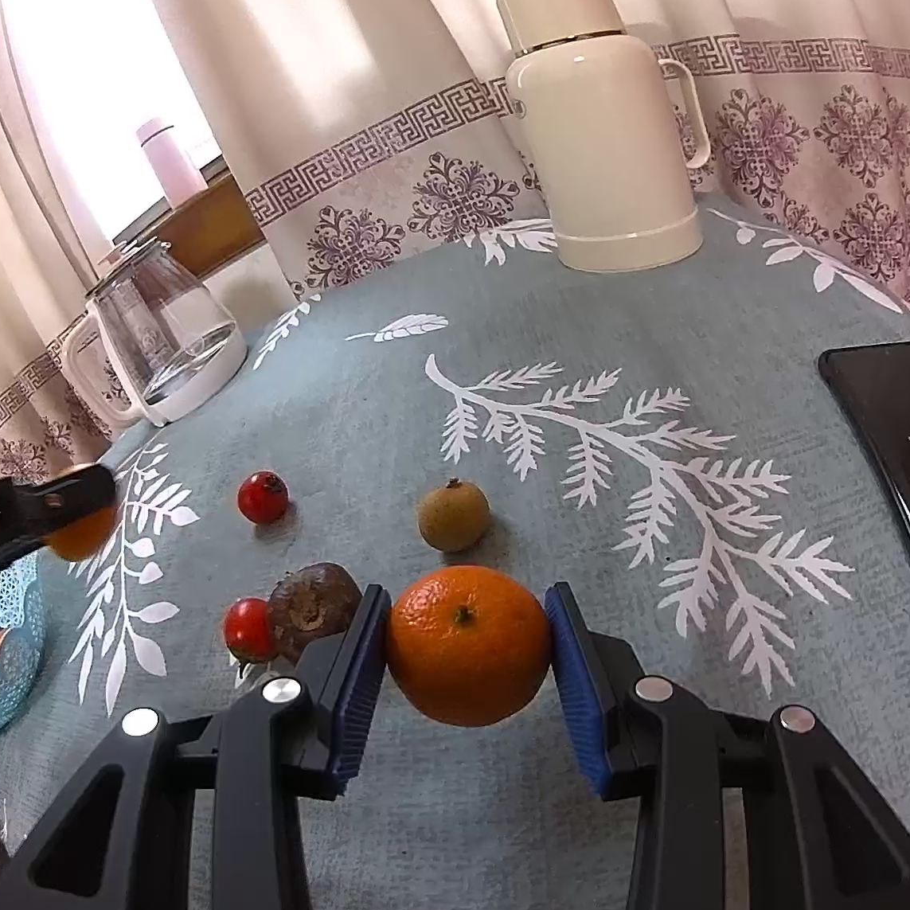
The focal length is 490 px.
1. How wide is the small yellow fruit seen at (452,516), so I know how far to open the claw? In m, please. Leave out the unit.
0.029
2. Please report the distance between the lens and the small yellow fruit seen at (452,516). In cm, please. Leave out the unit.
18.7
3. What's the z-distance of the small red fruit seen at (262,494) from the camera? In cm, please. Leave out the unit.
25.2
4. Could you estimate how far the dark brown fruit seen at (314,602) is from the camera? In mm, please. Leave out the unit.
174
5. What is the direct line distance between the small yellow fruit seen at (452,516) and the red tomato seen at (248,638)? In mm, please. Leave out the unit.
97
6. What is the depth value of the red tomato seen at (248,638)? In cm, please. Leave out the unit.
17.6
